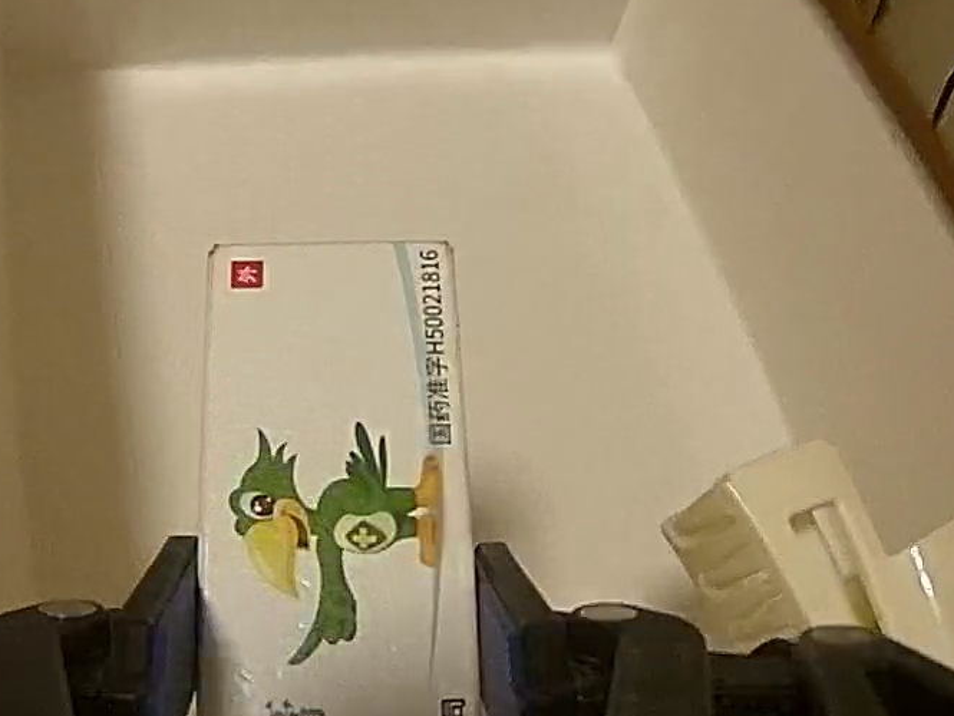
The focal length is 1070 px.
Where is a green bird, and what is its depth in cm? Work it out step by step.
Position in the image: (356, 518)
Endpoints: (252, 558), (438, 482)
Size in the image = √((438 − 252)² + (558 − 482)²) = 201 px
Real size ≈ 2.7 cm
Distance from the camera = focal length × real size ÷ size in the image = 1070 × 2.7 ÷ 201 = 14.4 cm
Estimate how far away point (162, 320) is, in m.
0.33
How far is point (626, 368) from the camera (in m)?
0.34
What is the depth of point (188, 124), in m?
0.37
